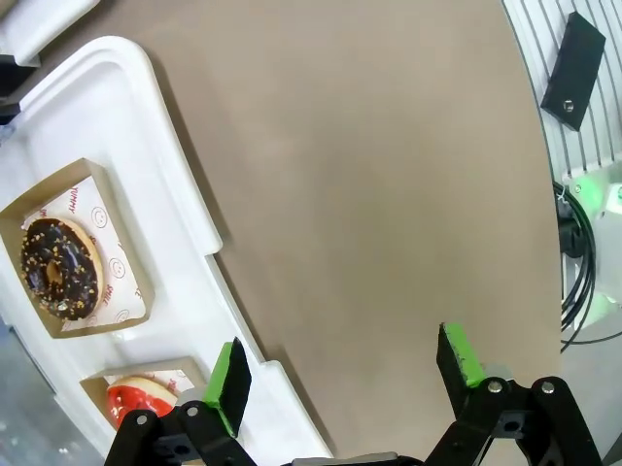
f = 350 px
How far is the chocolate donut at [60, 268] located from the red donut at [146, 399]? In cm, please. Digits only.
13.3
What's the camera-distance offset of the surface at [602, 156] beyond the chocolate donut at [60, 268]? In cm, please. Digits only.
11.6
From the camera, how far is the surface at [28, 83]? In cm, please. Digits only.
20.7
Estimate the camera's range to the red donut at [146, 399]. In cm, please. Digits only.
26.0
